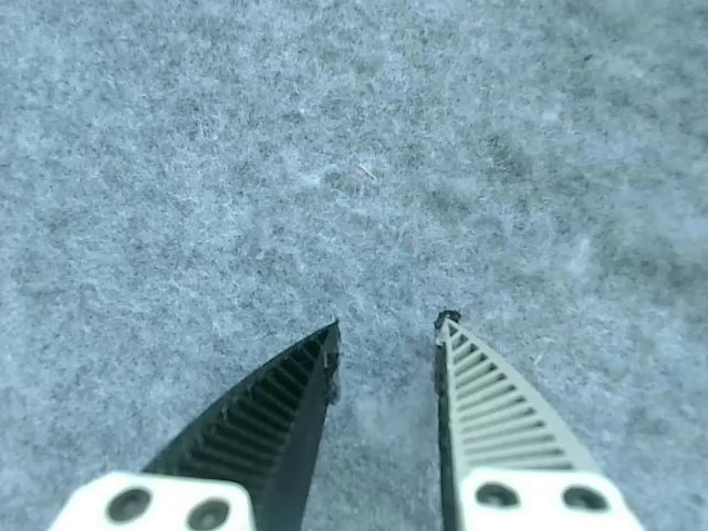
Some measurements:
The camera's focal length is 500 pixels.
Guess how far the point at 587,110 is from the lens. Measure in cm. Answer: ~13.1cm
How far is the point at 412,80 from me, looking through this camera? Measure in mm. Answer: ~136mm
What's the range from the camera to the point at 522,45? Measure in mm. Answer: ~134mm
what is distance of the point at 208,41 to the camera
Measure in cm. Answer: ~14.4cm
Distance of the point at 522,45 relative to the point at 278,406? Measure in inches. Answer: ~4.4in
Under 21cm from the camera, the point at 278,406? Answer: yes
